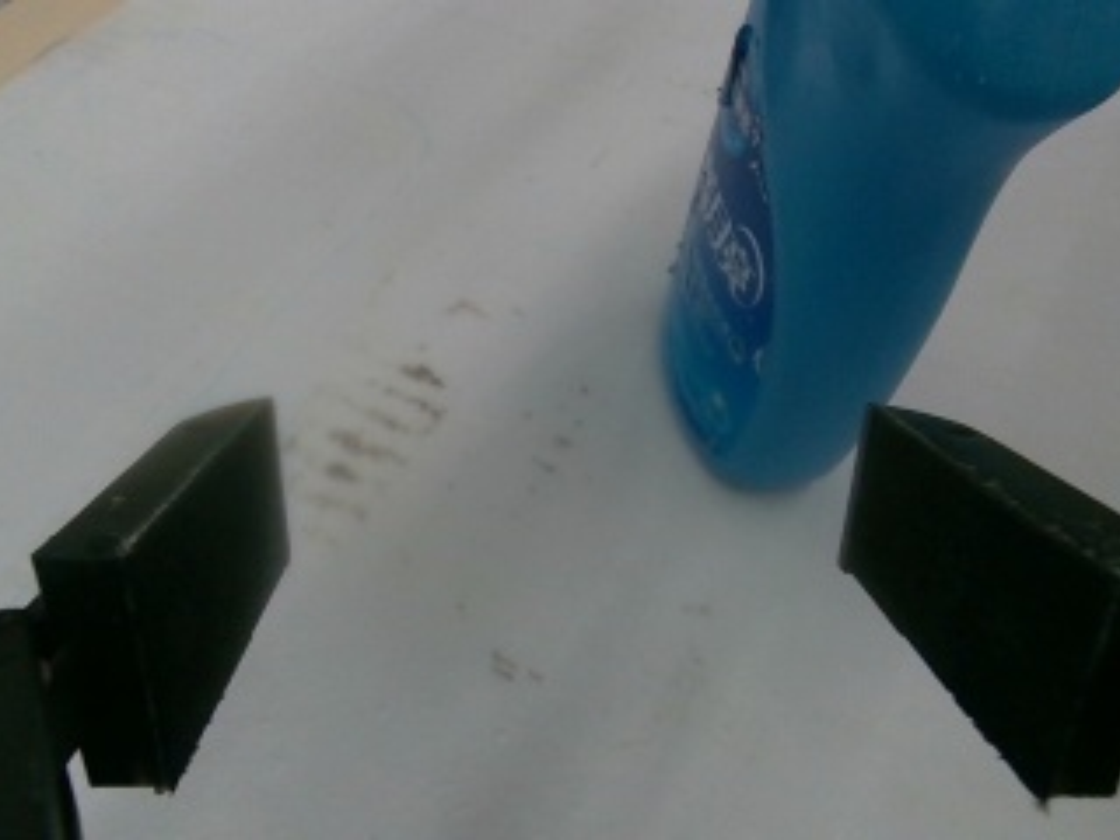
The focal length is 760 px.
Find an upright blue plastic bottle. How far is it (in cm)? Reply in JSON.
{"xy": [845, 246], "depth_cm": 15.9}
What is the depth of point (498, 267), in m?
0.292
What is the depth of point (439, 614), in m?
0.223
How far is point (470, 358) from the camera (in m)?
0.270
